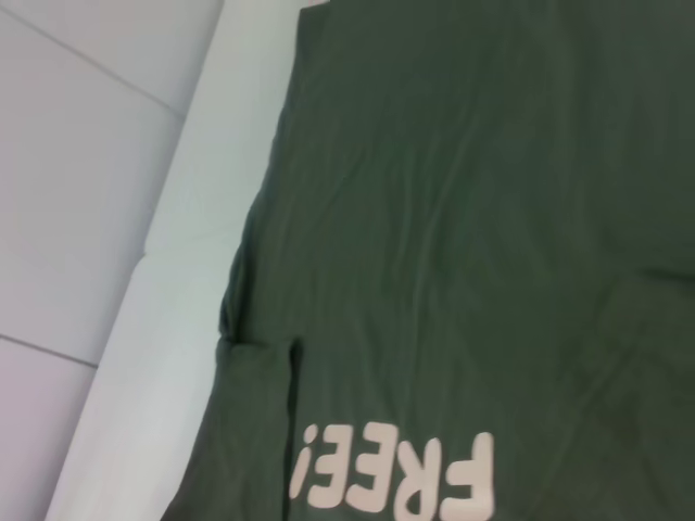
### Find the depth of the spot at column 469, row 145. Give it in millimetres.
467 millimetres

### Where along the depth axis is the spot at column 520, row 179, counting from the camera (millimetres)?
417 millimetres

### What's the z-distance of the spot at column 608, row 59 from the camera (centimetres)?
40.2 centimetres

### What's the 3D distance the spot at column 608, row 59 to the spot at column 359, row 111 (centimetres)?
25.1 centimetres

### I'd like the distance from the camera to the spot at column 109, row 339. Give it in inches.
35.8 inches

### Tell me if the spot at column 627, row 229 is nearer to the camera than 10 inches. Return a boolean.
false

